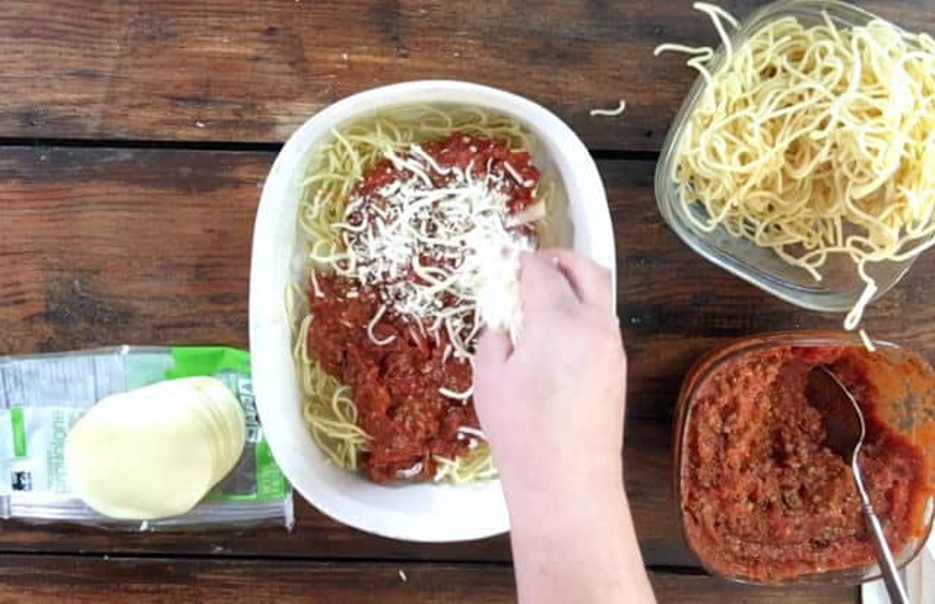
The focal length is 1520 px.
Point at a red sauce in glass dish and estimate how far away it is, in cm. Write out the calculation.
Location: (789, 470)
Edges: (693, 408), (903, 543)
Span in pixels = √((903 − 693)² + (543 − 408)²) = 250 px
Real span ≈ 17.5 cm
Depth = focal length × real span / span in pixels = 1520 × 17.5 / 250 = 106.4 cm
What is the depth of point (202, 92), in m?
1.07
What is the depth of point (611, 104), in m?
1.07
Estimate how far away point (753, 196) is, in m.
1.01
